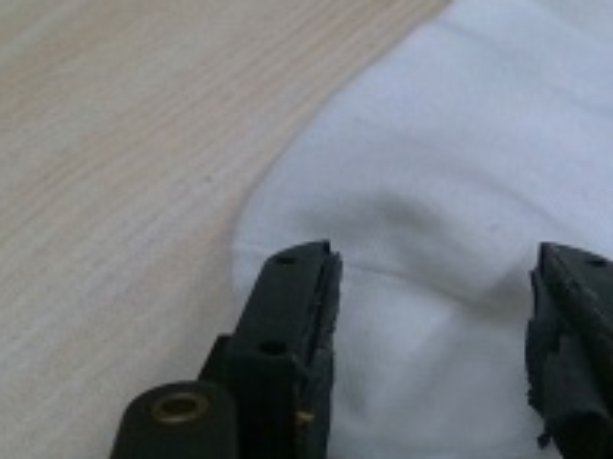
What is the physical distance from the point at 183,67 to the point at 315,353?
0.088m

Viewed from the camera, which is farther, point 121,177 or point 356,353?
point 121,177

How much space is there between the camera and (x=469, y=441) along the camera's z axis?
0.097 meters

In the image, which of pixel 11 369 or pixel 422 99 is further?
pixel 422 99

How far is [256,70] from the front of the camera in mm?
146

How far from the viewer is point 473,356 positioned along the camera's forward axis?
0.325 ft

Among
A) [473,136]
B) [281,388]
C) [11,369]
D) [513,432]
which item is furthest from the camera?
[473,136]

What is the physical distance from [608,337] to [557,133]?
77mm

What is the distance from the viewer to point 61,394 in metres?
0.114

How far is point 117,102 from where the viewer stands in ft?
0.464

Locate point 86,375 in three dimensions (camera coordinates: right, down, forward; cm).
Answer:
(-3.6, 2.4, 11.5)

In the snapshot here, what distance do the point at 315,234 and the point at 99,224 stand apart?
1.64 inches

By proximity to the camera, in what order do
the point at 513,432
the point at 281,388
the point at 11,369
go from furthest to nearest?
the point at 11,369 > the point at 513,432 > the point at 281,388

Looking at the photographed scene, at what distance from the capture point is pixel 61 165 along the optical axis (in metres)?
0.134

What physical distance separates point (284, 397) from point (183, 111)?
0.085m

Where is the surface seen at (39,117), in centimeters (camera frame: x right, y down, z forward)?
(-5.1, -2.1, 13.9)

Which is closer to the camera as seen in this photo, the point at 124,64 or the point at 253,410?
the point at 253,410

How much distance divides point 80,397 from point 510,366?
0.069 meters

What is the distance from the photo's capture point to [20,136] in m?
0.137

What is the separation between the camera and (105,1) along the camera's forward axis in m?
0.153

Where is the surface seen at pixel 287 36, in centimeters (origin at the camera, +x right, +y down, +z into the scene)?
(-0.4, -4.2, 15.1)

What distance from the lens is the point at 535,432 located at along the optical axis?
96 millimetres

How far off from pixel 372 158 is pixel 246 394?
0.069 metres
